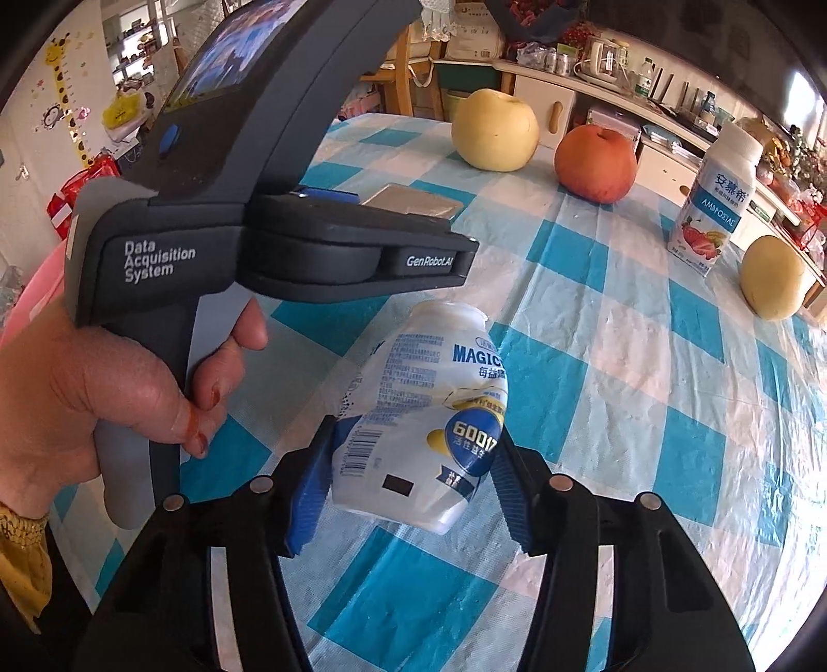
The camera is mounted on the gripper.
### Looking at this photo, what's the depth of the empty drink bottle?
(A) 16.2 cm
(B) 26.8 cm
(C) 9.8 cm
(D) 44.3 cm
C

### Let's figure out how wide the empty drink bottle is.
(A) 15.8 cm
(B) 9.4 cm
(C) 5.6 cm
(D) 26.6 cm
C

